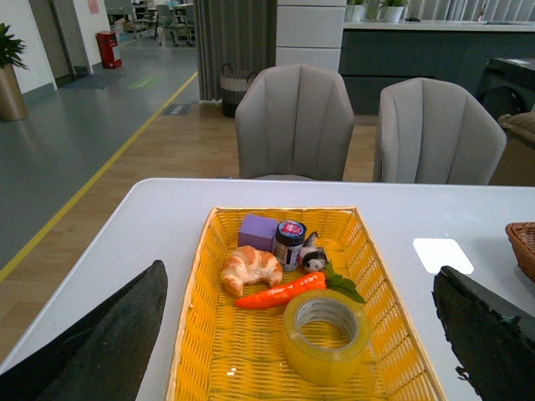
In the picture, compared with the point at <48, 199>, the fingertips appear lower.
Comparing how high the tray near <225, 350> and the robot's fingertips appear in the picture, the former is lower.
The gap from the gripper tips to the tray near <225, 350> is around 374 millimeters.
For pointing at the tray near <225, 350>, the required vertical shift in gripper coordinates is down.
